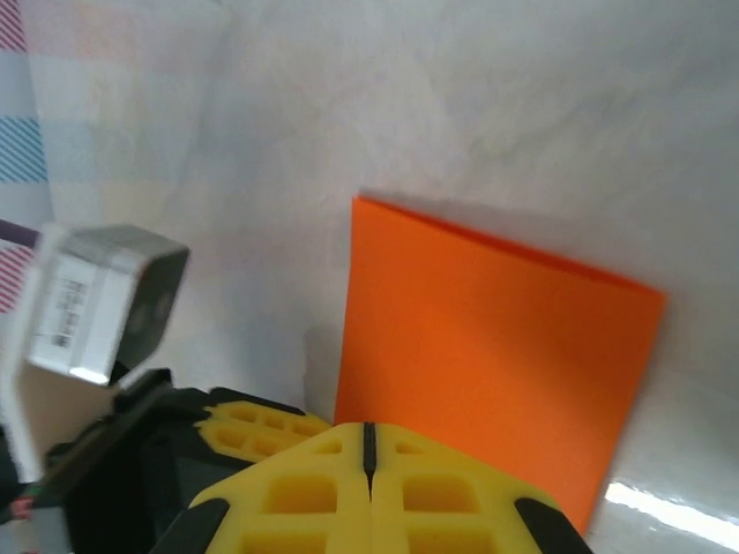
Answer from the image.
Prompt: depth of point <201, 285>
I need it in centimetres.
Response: 26.1cm

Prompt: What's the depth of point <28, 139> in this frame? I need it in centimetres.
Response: 60.9cm

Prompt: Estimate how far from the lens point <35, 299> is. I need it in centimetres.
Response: 12.3cm

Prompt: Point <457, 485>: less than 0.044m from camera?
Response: no

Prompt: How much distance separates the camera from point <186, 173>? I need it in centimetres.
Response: 25.3cm

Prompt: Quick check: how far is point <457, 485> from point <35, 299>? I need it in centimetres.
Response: 12.0cm

